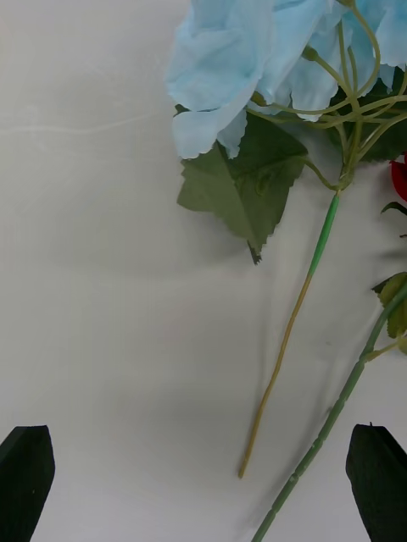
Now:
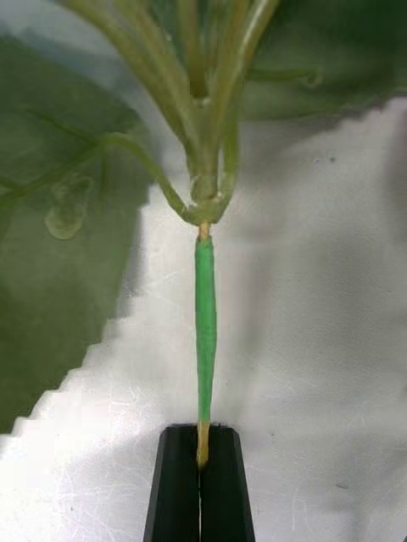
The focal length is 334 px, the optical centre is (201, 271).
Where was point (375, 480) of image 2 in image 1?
[343, 342]
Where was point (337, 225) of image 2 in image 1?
[350, 210]
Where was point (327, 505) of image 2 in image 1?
[319, 355]
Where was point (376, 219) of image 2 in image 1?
[365, 211]
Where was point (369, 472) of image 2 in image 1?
[342, 337]
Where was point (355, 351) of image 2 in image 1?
[347, 269]
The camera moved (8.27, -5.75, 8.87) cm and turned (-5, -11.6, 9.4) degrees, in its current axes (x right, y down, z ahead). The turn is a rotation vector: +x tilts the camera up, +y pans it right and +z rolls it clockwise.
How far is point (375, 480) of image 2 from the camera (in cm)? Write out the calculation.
In image 1: (343, 342)
Lens distortion: too large to triangulate
Depth ≈ 10.5 cm
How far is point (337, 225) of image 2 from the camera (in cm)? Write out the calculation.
In image 1: (350, 210)
Lens distortion: small
Corrected for the turn = (350, 210) rotated by (5, 11.6, -9.4) degrees = (428, 137)
Parallax in x = 428 - 337 = 91 px
Pixels from centre = 428 - 201 = 227 px
Depth = (focal length × move right - pixels from centre × move ahead) / parallax = (334 × 8.27 - 227 × 8.87) / 91 = (2762.18 - 2013.49) / 91 = 748.69 / 91 = 8.2 cm
